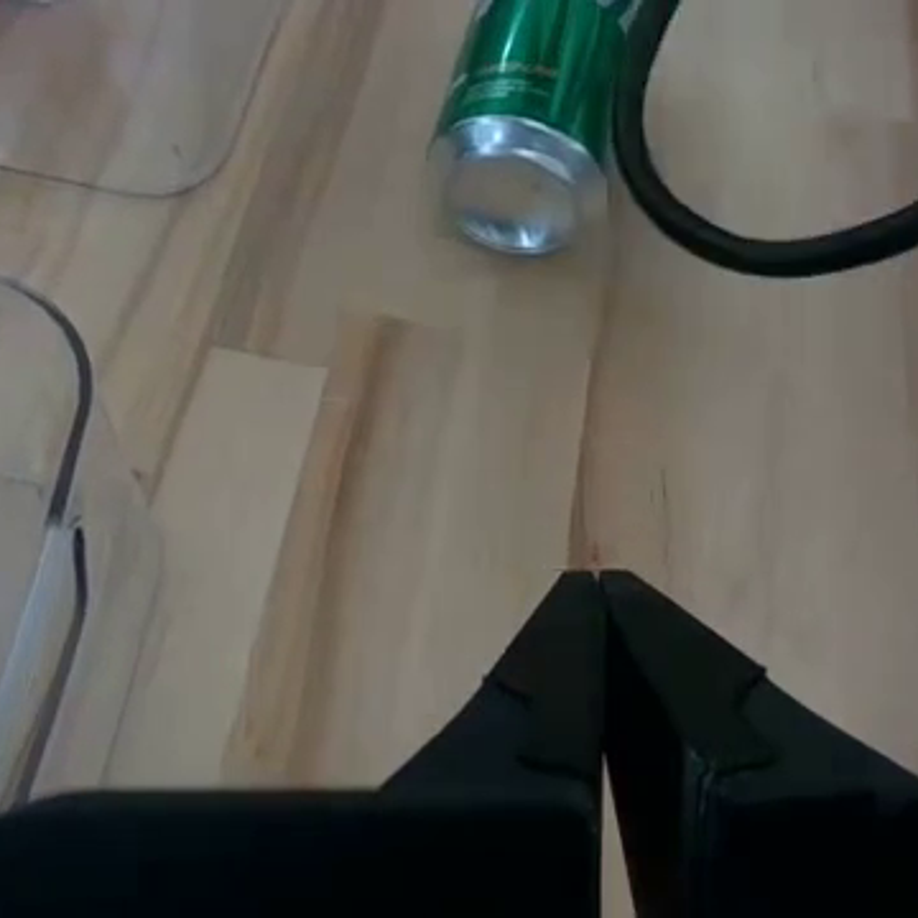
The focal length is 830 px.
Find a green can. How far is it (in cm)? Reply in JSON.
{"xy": [524, 126], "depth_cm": 26.9}
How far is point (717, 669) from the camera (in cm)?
7.5
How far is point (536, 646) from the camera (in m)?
0.080
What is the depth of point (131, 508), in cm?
26.5
